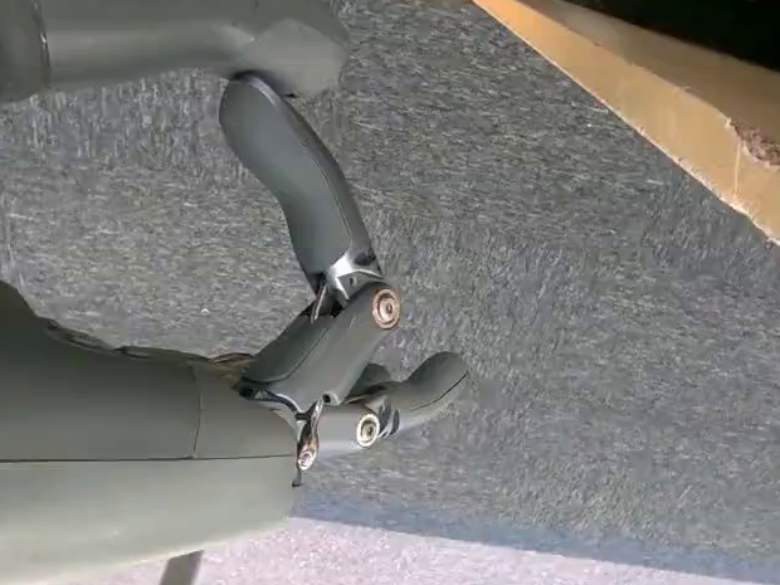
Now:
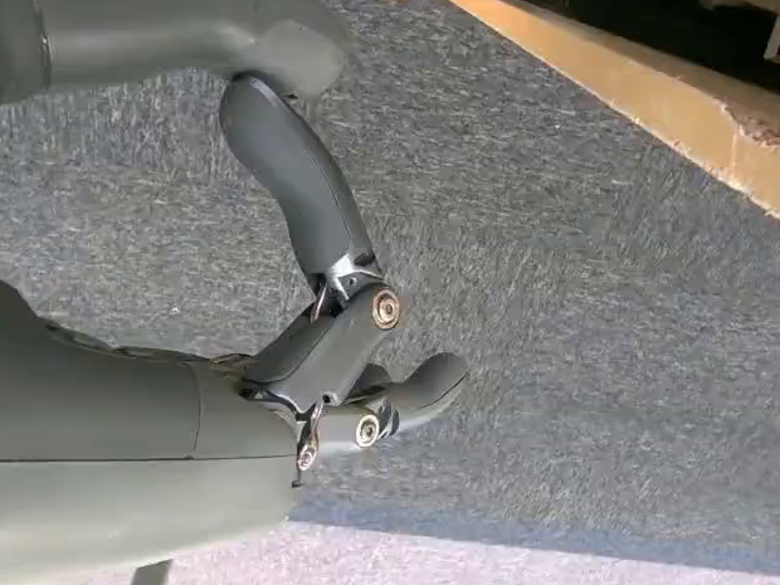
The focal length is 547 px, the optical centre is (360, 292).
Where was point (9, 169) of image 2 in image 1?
[46, 174]
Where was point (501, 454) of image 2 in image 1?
[532, 459]
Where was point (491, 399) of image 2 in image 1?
[521, 403]
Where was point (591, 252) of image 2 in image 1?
[626, 253]
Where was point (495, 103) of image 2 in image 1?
[524, 102]
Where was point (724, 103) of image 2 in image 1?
[729, 118]
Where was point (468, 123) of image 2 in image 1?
[497, 123]
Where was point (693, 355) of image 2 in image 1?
[736, 361]
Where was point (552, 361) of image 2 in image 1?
[585, 365]
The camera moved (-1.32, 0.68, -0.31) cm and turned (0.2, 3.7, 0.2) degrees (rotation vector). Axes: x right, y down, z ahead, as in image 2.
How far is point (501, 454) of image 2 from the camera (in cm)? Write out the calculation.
In image 1: (532, 459)
Lens distortion: small
With the camera's turn undone = (532, 459) rotated by (-0.2, -3.7, -0.2) degrees = (495, 458)
Parallax in x = 495 - 501 = -6 px, too small to triangulate
Depth ≈ 116.2 cm
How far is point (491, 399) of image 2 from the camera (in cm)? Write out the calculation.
In image 1: (521, 403)
Lens distortion: small
With the camera's turn undone = (521, 403) rotated by (-0.2, -3.7, -0.2) degrees = (484, 403)
Parallax in x = 484 - 491 = -7 px, too small to triangulate
Depth ≈ 107.1 cm
